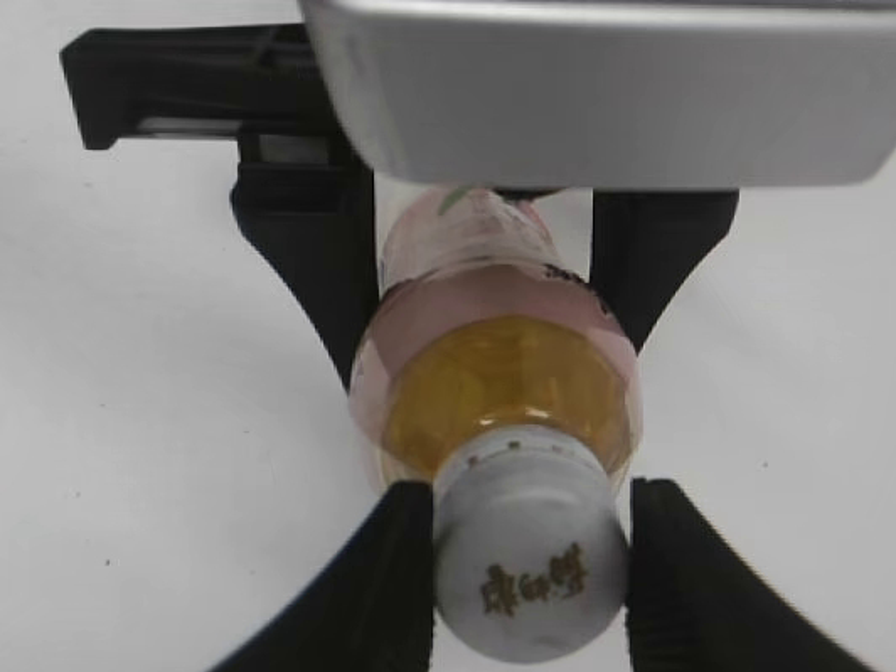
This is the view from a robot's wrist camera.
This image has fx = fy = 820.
Down or up in the picture: which way must the cap at (531, 565) go to end up at the bottle at (497, 379)? -> up
If the gripper moves 0.047 m straight forward, do its fingertips undershoot the position level with the bottle at (497, 379)? Return a boolean. -> false
